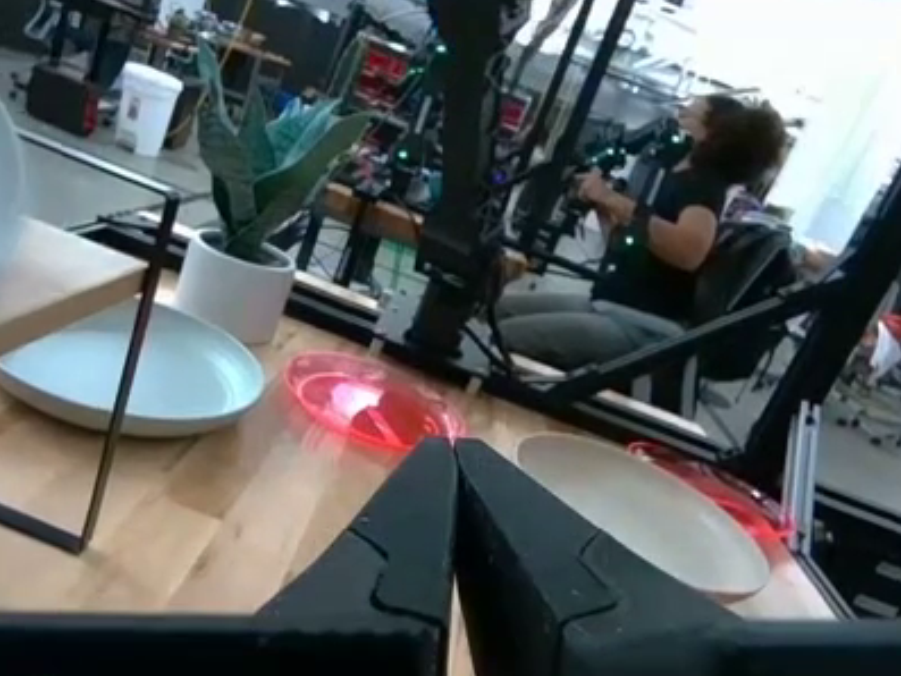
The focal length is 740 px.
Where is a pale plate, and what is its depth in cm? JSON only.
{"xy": [643, 507], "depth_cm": 60.4}
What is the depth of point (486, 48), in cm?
57.1
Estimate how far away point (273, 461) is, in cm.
47.4
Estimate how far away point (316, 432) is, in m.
0.532
